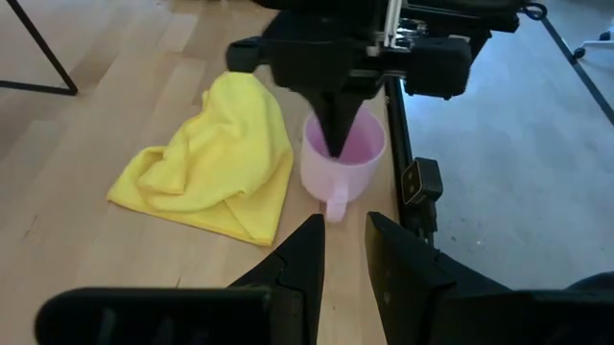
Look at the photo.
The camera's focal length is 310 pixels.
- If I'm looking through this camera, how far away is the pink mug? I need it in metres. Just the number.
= 0.322
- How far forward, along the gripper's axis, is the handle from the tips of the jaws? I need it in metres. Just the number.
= 0.216
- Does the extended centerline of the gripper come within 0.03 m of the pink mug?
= No
